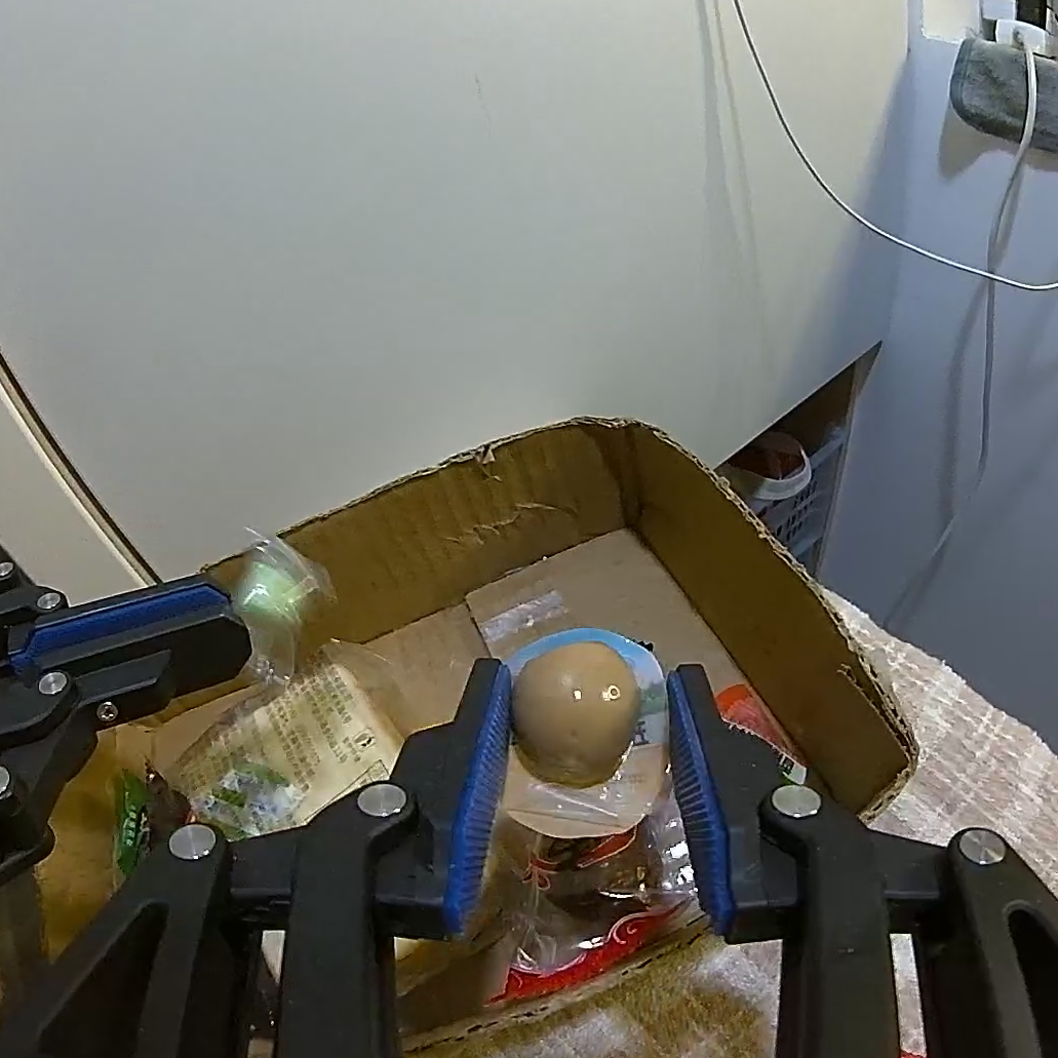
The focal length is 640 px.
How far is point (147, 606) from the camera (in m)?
0.12
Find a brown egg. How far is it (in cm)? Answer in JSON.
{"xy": [577, 699], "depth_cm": 11.3}
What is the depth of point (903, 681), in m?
0.21
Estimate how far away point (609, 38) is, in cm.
23.3
